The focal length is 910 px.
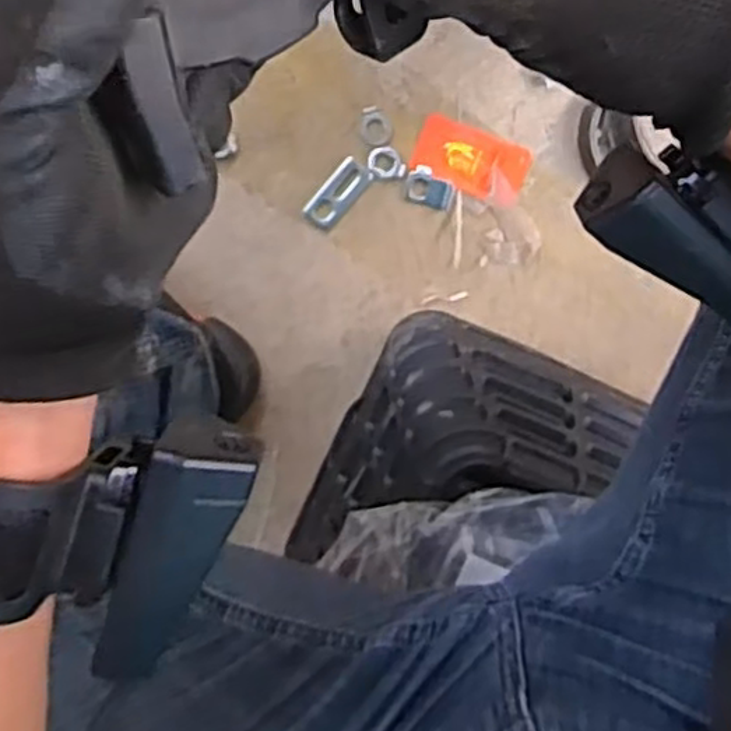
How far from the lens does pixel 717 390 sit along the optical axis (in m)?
0.409

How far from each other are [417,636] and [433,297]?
34.1cm

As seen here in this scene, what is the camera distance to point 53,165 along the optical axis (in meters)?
0.204

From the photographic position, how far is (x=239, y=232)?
72.6cm

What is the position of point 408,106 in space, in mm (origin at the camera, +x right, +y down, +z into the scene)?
(34, -208, 702)

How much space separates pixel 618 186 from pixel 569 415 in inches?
15.22

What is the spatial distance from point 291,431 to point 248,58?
0.556 metres

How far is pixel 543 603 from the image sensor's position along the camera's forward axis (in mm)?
462

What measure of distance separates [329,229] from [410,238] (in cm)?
6.5

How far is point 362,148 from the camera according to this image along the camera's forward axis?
0.706 meters

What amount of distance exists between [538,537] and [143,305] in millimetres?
389

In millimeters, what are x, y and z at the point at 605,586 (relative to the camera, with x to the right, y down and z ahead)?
(116, 100, 454)

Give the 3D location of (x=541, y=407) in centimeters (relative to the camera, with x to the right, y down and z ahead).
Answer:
(12.4, 2.5, 64.4)

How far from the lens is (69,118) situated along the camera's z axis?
0.662 feet

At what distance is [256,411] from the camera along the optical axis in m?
0.763

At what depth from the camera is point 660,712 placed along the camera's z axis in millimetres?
409

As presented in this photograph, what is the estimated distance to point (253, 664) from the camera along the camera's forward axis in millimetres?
413
